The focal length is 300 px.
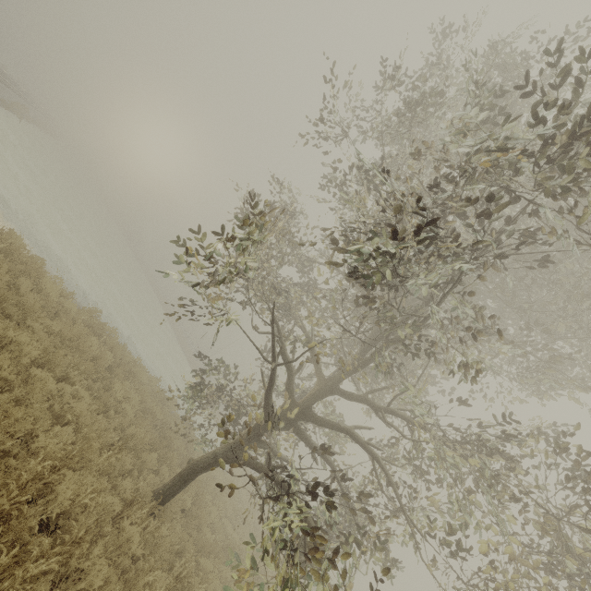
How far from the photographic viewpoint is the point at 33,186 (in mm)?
18375

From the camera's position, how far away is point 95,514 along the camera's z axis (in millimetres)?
5098

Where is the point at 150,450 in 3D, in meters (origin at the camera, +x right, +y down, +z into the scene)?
(-4.40, 4.71, 9.00)

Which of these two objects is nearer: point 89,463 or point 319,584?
point 319,584

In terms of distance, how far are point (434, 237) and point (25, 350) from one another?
7.25 metres

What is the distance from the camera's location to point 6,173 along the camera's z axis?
14.1 meters

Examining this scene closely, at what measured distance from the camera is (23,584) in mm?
3371

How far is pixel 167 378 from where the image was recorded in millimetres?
19719

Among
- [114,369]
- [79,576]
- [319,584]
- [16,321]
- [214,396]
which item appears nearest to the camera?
[79,576]

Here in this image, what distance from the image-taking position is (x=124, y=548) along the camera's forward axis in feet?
16.6

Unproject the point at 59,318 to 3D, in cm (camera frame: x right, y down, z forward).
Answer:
(-676, 65, 846)

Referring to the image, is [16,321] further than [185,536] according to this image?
No

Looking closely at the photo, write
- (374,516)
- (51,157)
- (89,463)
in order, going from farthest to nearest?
(51,157) → (374,516) → (89,463)

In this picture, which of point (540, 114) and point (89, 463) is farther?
point (89, 463)

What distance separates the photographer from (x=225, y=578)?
27.2 ft

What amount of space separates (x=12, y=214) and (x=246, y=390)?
36.0 feet

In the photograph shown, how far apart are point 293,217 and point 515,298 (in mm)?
7454

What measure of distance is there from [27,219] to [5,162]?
581 centimetres

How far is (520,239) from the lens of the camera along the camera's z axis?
4902 mm

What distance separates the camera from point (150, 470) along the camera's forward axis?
8148 mm
